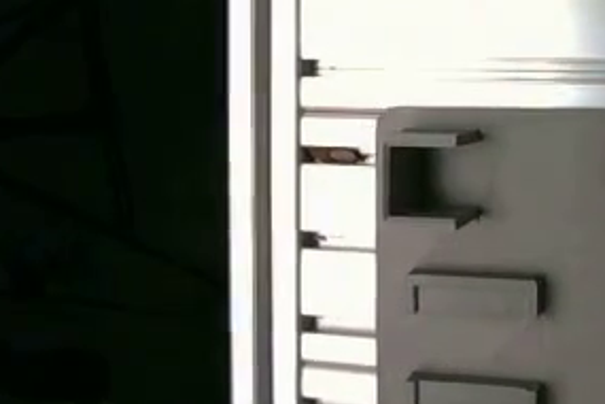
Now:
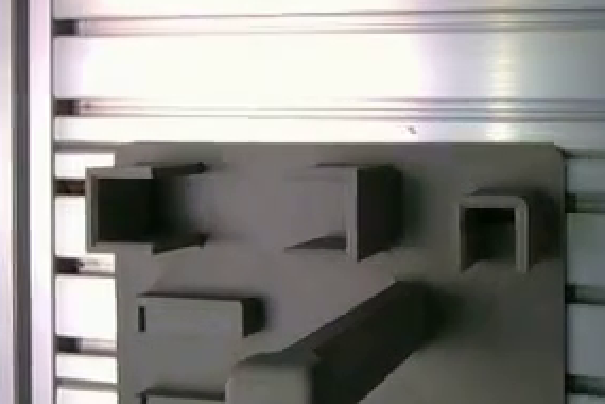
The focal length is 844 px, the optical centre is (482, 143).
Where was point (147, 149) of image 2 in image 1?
[413, 115]
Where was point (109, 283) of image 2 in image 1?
[365, 259]
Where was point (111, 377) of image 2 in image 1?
[367, 359]
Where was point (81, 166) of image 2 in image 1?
[330, 134]
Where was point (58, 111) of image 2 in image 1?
[303, 72]
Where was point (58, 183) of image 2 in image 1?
[302, 151]
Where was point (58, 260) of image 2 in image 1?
[301, 233]
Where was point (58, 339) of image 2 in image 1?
[301, 317]
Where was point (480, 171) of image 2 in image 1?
out of view
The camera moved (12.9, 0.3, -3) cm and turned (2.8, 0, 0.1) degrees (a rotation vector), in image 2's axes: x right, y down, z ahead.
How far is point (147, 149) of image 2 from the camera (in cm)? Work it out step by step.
Same point in image 1: (413, 115)
Lens distortion: small
With the camera's turn undone = (413, 115) rotated by (-2.8, 0, -0.1) degrees = (413, 156)
Disparity in x = 413 − 147 = 266 px
Pixels from centre = 413 − 482 = -69 px
Depth = (focal length × move right − pixels from centre × move ahead) ÷ disparity = (844 × 12.9 − (-69) × (-3)) ÷ 266 = (10887.6 − 207) ÷ 266 = 10680.6 ÷ 266 = 40.2 cm
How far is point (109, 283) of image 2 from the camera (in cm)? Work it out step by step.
Same point in image 1: (365, 259)
Lens distortion: small
With the camera's turn undone = (365, 259) rotated by (-2.8, 0, -0.1) degrees = (364, 302)
Disparity in x = 364 − 109 = 255 px
Pixels from centre = 364 − 482 = -118 px
Depth = (focal length × move right − pixels from centre × move ahead) ÷ disparity = (844 × 12.9 − (-118) × (-3)) ÷ 255 = (10887.6 − 354) ÷ 255 = 10533.6 ÷ 255 = 41.3 cm
